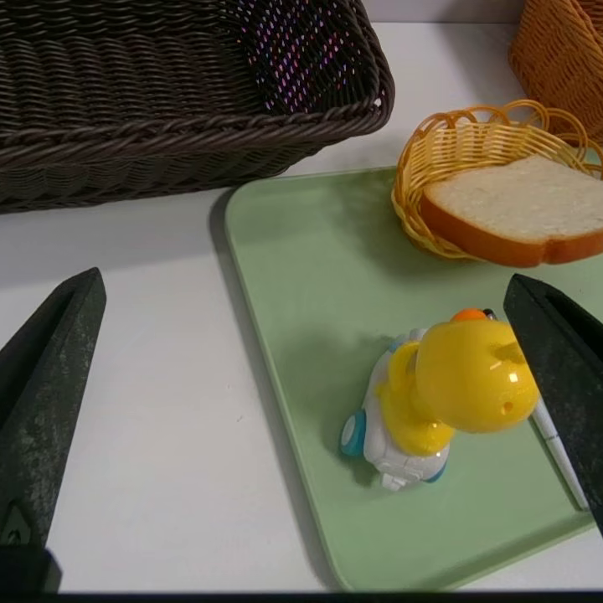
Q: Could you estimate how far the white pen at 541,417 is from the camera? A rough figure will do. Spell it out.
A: Thirty-five centimetres.
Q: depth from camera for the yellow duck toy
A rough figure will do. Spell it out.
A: Twenty-three centimetres.
